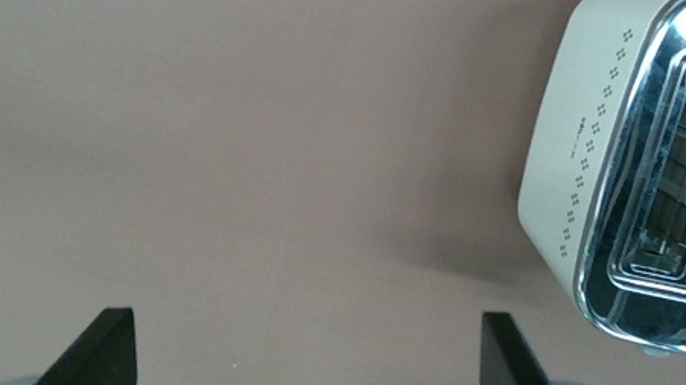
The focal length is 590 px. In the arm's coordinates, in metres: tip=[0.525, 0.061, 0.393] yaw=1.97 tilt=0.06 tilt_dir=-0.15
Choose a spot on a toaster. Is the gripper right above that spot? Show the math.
Toaster: at (674, 206)
Spot straight below the gripper: (348, 105)
Gap right in the picture ≈ 0.222 m
Gap up in the picture ≈ -0.044 m
Picture right, in the arm's axes = (cos(yaw), sin(yaw)) = (cos(1.97), sin(1.97)) = (-0.389, 0.921)
Picture up, in the arm's axes = (-sin(yaw), cos(yaw)) = (-0.921, -0.389)
Move = gap right · picture right + gap up · picture up = 0.222 · (-0.389, 0.921) + (-0.044) · (-0.921, -0.389) = (-0.046, 0.222) m
Goal = tip + move = (0.525, 0.061) + (-0.046, 0.222) = (0.479, 0.283) m
Distance to move = √((-0.046)² + 0.222²) = 0.227 m
Lined up (within 0.02 m)? 0.227 ≥ 0.02, so no
